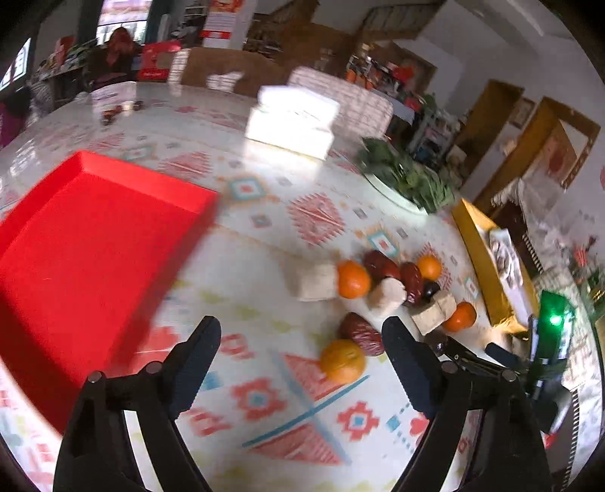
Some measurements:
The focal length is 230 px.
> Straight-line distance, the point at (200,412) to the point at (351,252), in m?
It's about 0.212 m.
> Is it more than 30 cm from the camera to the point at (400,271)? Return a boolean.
false
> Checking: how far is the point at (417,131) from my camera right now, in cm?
Roughly 307.6 cm from the viewpoint.
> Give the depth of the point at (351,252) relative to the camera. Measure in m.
It's about 0.254 m away.
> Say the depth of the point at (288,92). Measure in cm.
Its depth is about 31.6 cm.
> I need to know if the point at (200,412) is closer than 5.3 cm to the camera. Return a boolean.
false
